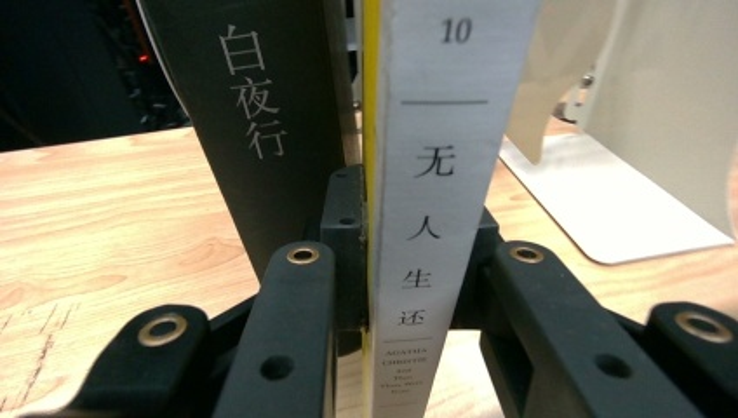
Estimate the distance from the camera to the white-spined book at (x=441, y=175). Tell me briefly.
Its depth is about 5.5 centimetres.
Distance of the white-spined book at (x=441, y=175) relative to the dark-spined book at (x=261, y=131)? Tell me briefly.
Close to 5.9 centimetres.
which one is more distant the spot at (x=312, y=67) or the spot at (x=608, y=206)
Tell me briefly.
The spot at (x=608, y=206) is further away.
